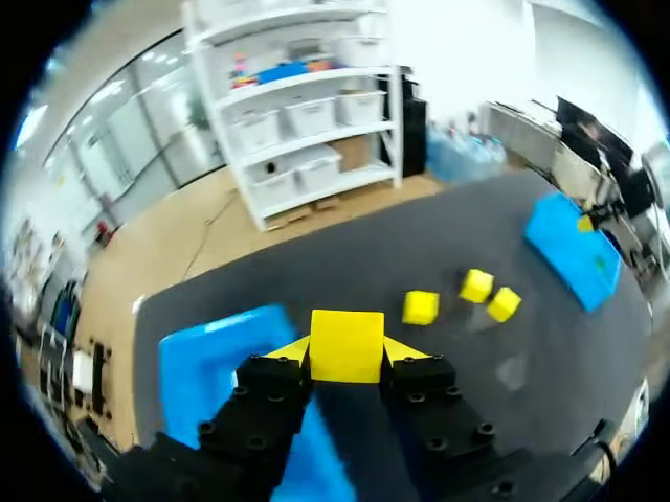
Find the held yellow cube and give the pixel. (Use 'NOT_FOUND' if it's out of view.)
(x=345, y=337)
How far back from the lens is pixel (x=199, y=271)? No need to be exact. Say it as you would aloud.
one hundred twenty-eight centimetres
What distance separates pixel (x=195, y=233) from pixel (x=275, y=109)? No need to be exact. Say it as you would aloud.
one hundred twenty-two centimetres
